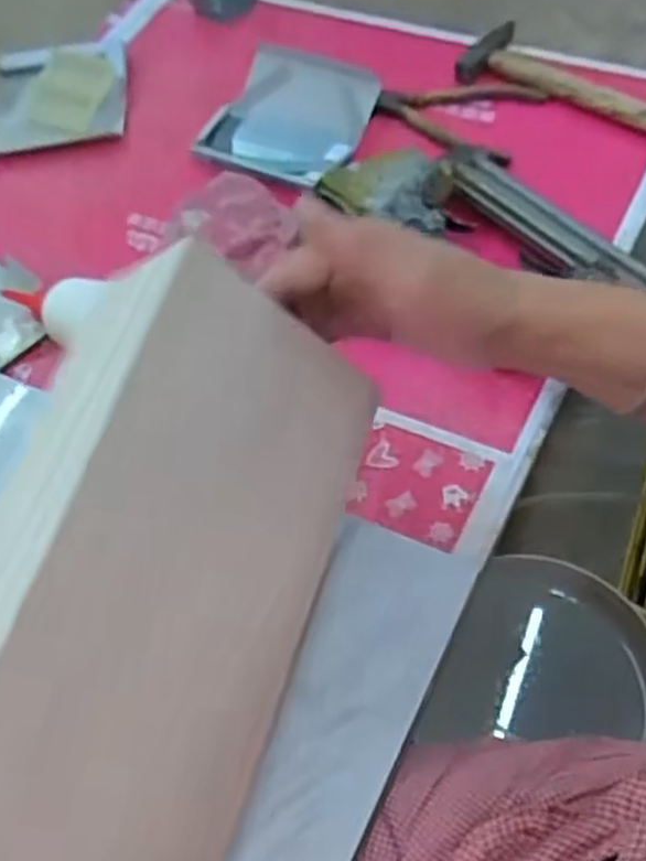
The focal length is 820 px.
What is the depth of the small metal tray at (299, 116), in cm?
70.7
